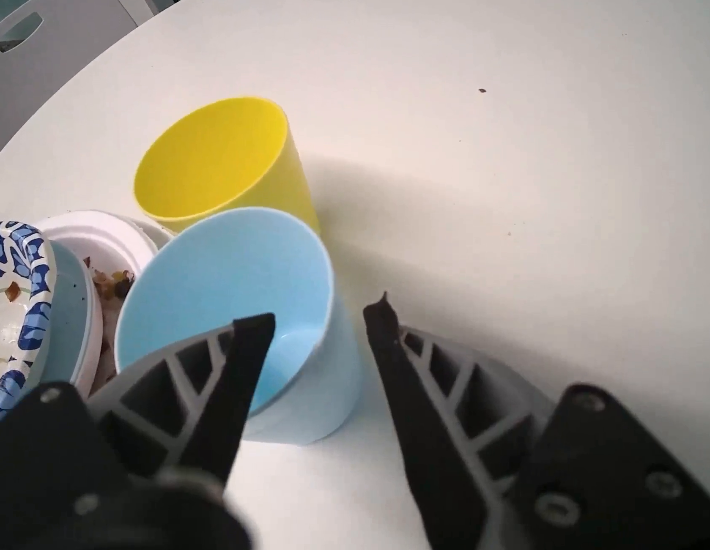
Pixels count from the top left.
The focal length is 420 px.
Input: Camera distance of pixel (x=274, y=528)? (Unit: millimetres)
Output: 169
Input: Please report the distance between the lens and pixel (x=529, y=284). (Unit: millimetres)
Output: 196
Input: whether pixel (x=149, y=180) is farther from the viewer than pixel (x=618, y=111)
Answer yes or no.
Output: no
Input: Please report the distance between the lens and pixel (x=260, y=225). (Unit: millimetres)
Output: 148
Input: What's the distance to pixel (x=352, y=450) from the camera position? (Unit: millimetres)
Output: 178
Input: How far from the camera would you say pixel (x=630, y=202) is? (Unit: millimetres)
Output: 202
Input: Estimate the distance that separates pixel (x=529, y=284) and pixel (x=618, y=111). (Unit: millimetres)
Output: 133
